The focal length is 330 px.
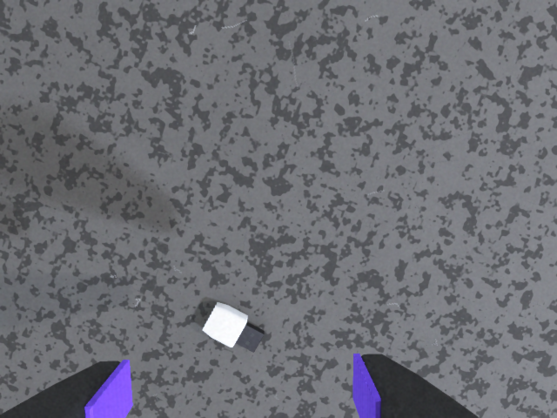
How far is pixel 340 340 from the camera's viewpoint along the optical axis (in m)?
0.186

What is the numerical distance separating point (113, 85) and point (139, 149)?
0.113ft

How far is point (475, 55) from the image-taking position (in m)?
0.169

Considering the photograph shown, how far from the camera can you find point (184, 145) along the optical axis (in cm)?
17.3

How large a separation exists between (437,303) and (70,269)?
20.5cm

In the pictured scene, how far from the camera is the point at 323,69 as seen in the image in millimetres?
169

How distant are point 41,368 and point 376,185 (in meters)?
0.215

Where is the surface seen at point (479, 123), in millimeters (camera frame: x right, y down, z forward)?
(106, -45, 173)

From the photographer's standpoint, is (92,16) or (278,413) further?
(278,413)

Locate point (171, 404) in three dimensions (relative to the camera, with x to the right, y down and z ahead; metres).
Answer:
(-0.062, 0.113, 0.190)

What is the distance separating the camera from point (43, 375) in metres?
0.187

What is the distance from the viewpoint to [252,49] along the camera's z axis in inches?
6.62

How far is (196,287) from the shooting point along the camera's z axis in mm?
182

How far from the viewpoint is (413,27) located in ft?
0.550

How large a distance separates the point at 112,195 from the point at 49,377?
0.112 meters

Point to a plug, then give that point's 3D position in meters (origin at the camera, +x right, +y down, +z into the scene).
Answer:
[232, 327], at (-0.024, 0.063, 0.174)
